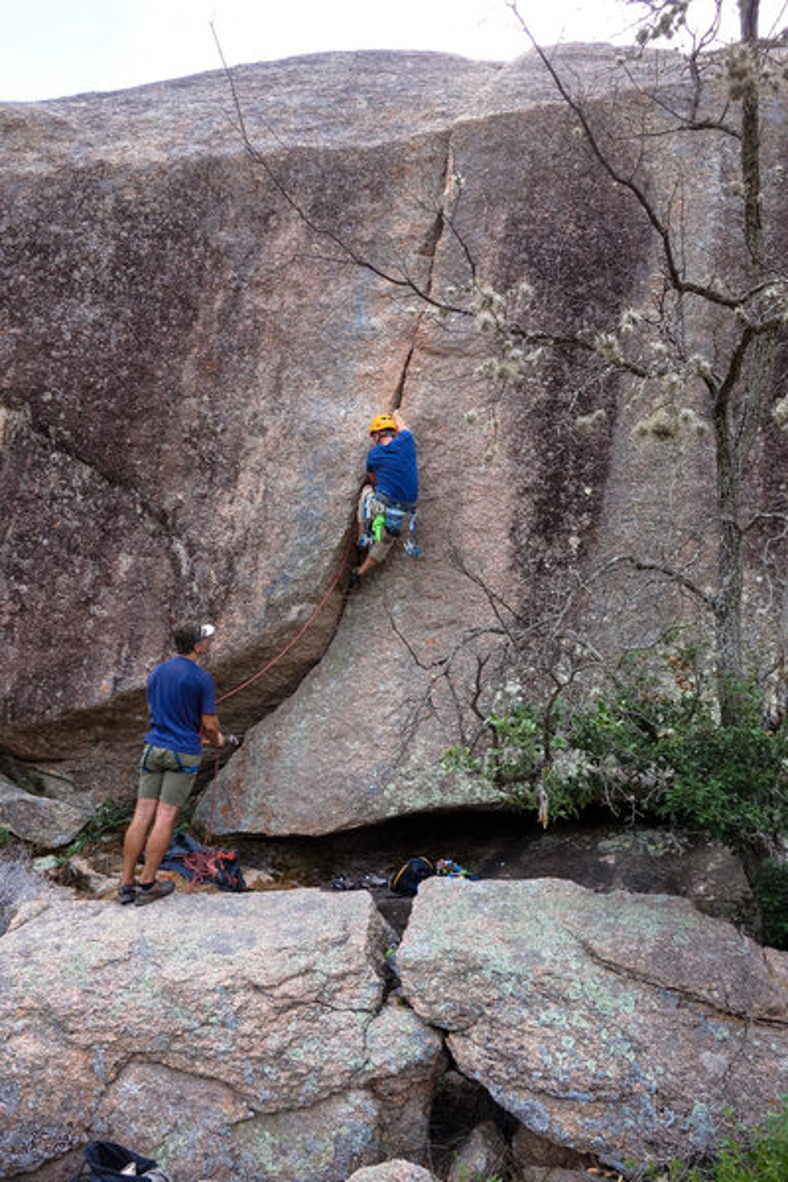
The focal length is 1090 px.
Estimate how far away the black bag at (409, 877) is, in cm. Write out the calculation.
Opposite edges: (428, 859), (394, 894)
Physical size ≈ 32.0 cm
Apparent size = √((428 - 394)² + (894 - 859)²) = 49 px
Depth = focal length · physical size / apparent size = 1090 · 32.0 / 49 = 711.8 cm
